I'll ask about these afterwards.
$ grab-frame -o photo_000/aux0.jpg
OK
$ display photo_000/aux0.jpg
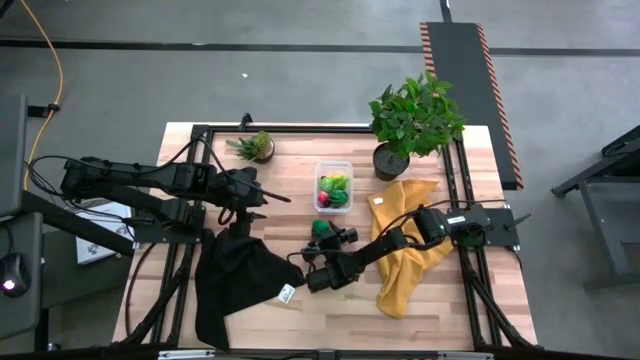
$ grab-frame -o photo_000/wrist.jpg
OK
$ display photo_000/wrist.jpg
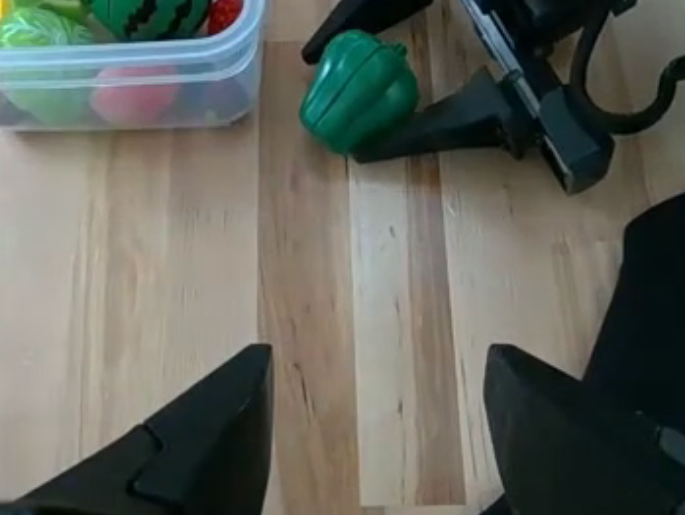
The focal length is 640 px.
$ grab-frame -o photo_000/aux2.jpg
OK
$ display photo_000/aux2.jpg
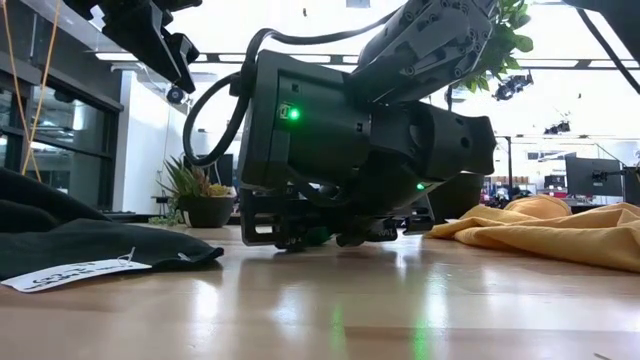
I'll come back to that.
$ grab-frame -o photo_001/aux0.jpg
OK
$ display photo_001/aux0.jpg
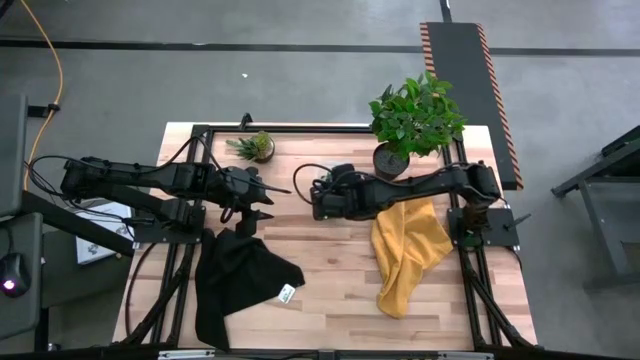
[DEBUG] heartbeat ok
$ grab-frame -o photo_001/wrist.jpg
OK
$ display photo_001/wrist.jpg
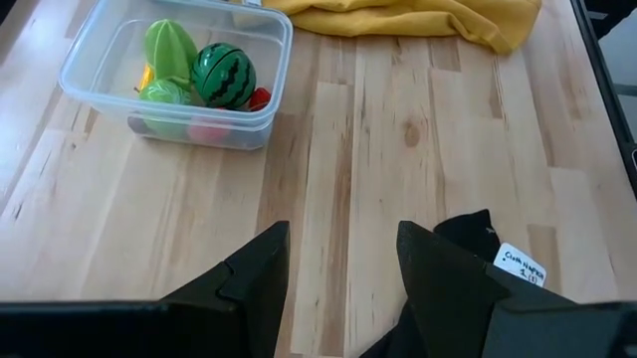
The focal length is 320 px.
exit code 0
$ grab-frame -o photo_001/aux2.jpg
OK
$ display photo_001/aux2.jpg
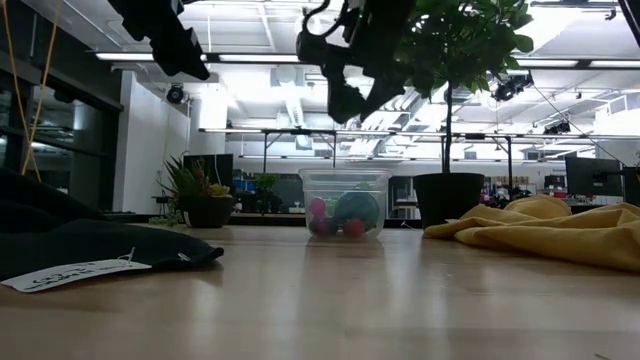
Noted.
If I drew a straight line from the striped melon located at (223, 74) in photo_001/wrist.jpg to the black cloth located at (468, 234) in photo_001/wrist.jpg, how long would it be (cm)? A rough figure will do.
It comes to 28 cm.
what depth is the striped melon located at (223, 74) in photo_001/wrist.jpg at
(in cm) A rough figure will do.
Estimated at 29 cm.
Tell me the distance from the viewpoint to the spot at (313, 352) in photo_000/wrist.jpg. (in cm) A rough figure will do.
About 28 cm.
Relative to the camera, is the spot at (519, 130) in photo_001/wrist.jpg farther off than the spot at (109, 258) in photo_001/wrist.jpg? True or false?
true
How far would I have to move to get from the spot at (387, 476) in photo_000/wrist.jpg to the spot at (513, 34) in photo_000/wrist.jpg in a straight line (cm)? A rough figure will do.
~19 cm
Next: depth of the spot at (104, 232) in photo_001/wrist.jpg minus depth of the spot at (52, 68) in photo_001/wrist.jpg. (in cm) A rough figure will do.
Just about -6 cm.
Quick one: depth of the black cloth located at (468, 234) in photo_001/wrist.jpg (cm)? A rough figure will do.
Somewhere near 31 cm.
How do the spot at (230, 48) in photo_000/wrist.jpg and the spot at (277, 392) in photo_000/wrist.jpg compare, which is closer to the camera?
The nearer one is the spot at (230, 48) in photo_000/wrist.jpg.
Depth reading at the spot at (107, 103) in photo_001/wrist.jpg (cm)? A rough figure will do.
26 cm.
